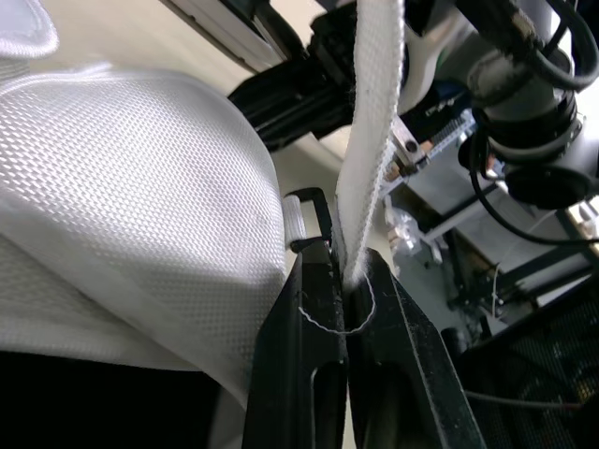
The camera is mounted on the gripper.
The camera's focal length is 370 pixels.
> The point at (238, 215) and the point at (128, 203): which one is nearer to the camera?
point at (128, 203)
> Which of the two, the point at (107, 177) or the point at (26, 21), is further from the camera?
point at (26, 21)
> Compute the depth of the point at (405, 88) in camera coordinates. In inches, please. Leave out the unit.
6.9
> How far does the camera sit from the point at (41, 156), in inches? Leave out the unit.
2.9
